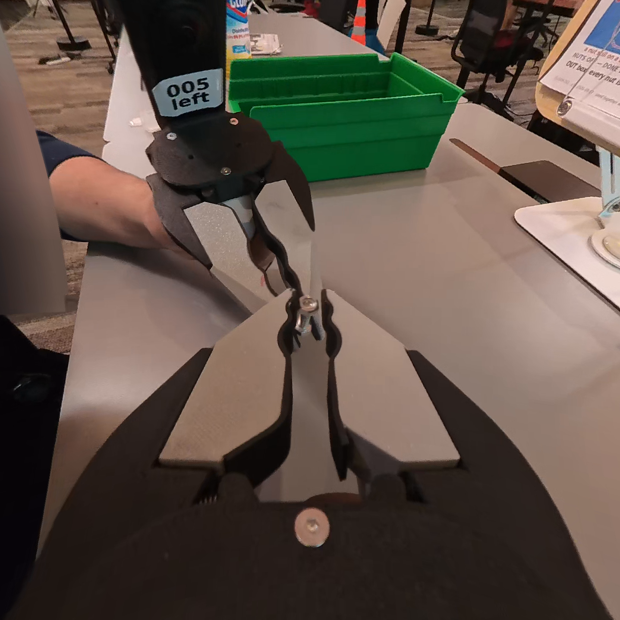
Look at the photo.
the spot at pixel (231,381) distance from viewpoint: 82 millimetres
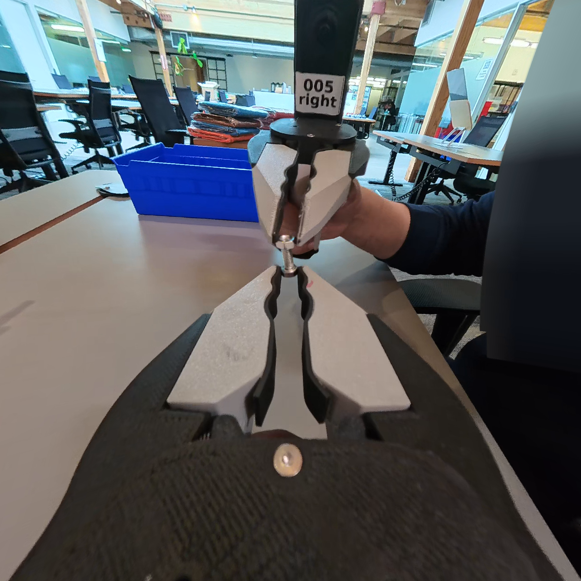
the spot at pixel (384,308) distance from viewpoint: 316 millimetres
